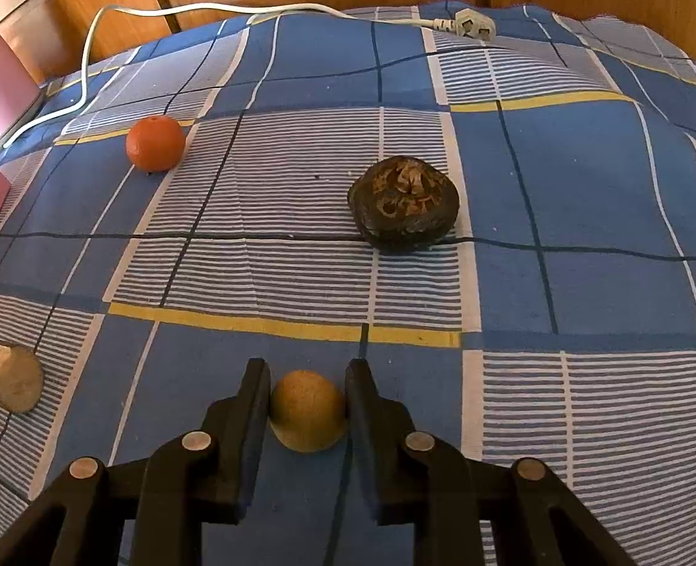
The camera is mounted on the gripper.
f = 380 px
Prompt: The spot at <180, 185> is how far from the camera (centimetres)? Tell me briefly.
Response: About 20.6 centimeters from the camera.

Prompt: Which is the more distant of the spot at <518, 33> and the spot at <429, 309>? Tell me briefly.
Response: the spot at <518, 33>

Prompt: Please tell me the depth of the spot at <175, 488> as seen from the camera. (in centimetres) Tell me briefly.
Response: It's about 6.0 centimeters away.

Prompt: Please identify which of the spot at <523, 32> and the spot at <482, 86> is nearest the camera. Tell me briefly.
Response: The spot at <482, 86> is closer to the camera.

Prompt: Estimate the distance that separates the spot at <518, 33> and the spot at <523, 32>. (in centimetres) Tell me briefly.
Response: About 0.8 centimeters apart.

